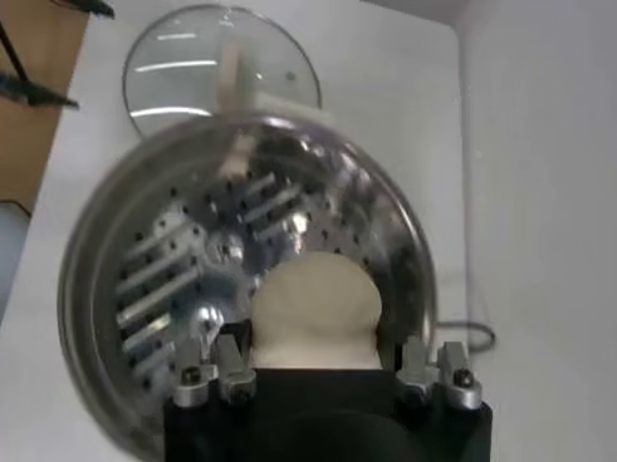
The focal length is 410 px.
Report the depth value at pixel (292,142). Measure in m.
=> 0.366
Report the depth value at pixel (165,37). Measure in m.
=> 0.595
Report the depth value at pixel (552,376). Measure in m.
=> 0.454
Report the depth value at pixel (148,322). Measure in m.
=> 0.338
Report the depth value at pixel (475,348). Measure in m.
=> 0.580
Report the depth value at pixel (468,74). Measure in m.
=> 0.712
